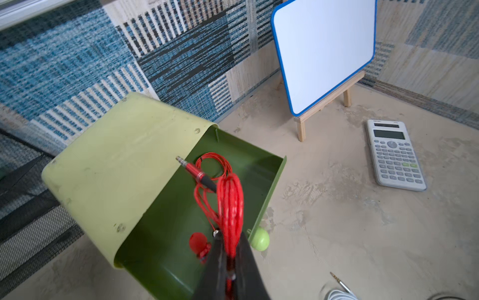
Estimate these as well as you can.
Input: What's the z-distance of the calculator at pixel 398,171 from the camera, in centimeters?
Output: 35.8 cm
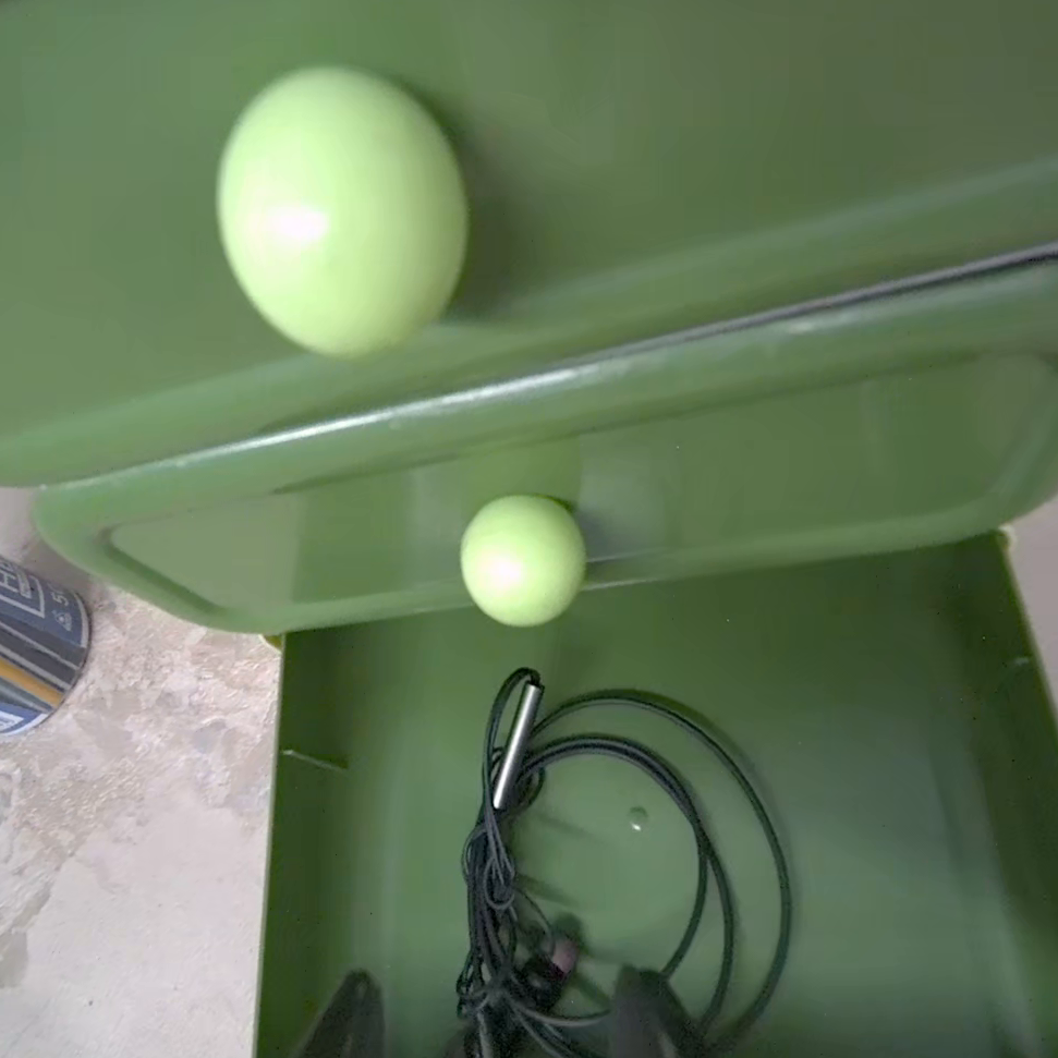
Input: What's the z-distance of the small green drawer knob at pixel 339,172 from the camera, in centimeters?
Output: 6.8 cm
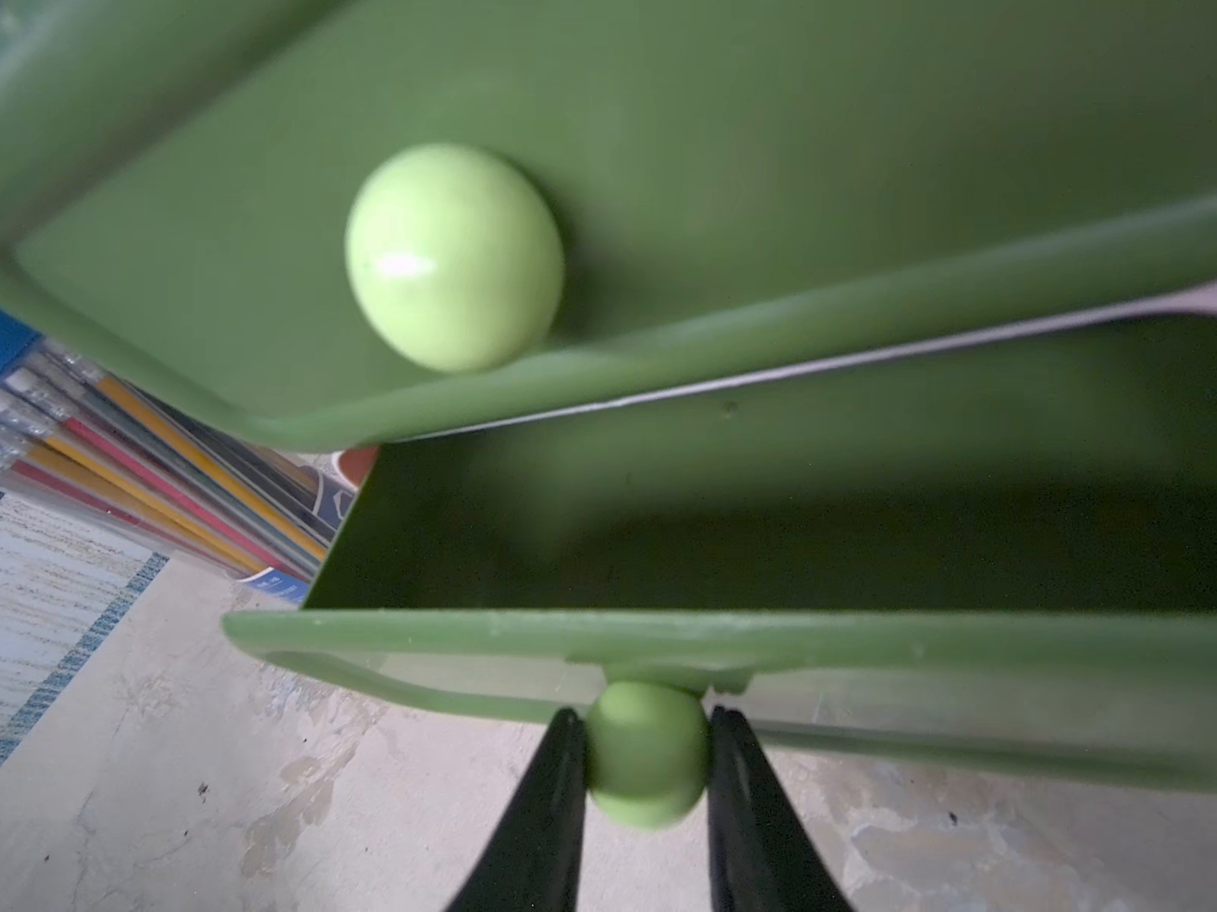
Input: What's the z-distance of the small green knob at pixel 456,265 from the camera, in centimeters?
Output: 5.4 cm
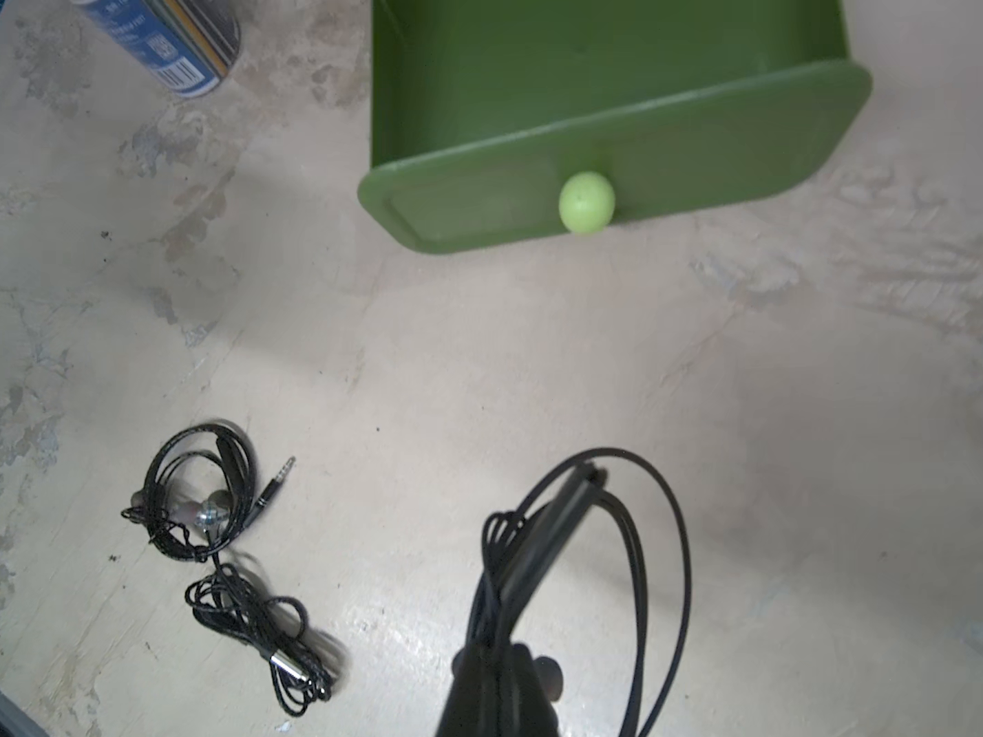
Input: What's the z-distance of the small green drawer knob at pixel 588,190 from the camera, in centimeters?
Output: 19.9 cm
